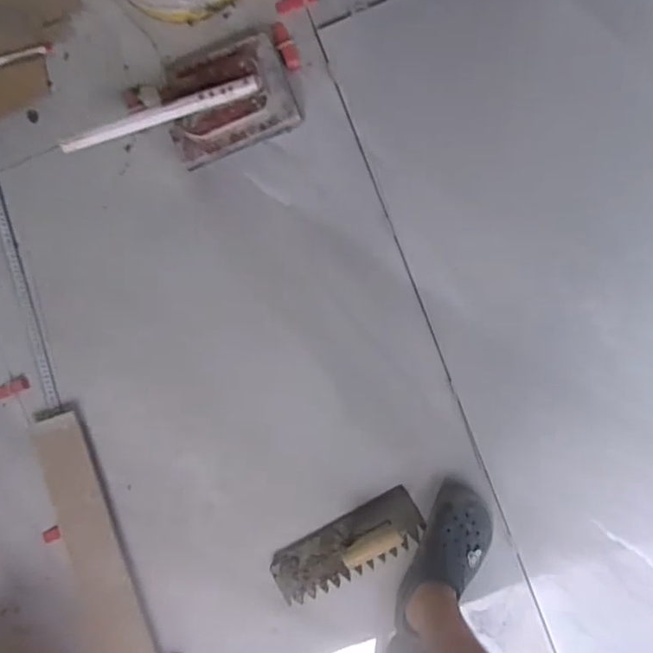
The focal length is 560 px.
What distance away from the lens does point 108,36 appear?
1073 mm

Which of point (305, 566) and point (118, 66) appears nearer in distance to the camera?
point (305, 566)

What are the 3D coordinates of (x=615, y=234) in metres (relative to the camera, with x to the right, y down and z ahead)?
(0.489, -0.154, 0.908)

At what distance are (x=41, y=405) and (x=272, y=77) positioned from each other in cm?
71.2

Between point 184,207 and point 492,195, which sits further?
point 184,207

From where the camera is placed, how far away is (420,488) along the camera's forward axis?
952mm

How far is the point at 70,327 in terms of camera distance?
106.3 cm

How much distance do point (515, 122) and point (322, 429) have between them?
0.616 metres

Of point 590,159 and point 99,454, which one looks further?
point 99,454

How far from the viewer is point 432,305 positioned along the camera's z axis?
0.950m

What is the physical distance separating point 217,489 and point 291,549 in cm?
17.8

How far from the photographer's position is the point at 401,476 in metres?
0.971

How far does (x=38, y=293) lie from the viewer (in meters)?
1.075

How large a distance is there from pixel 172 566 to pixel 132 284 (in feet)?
1.705

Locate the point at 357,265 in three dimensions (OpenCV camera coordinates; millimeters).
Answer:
(59, -109, 1004)

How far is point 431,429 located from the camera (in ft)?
3.147

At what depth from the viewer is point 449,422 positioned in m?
0.948

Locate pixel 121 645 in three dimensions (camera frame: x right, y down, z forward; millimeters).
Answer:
(-366, 578, 1018)

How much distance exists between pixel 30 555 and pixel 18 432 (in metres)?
0.227

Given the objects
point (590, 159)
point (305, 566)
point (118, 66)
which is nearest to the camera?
point (590, 159)

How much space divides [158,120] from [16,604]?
0.906m

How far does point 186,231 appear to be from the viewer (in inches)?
41.19

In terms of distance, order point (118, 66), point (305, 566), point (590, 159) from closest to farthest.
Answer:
1. point (590, 159)
2. point (305, 566)
3. point (118, 66)
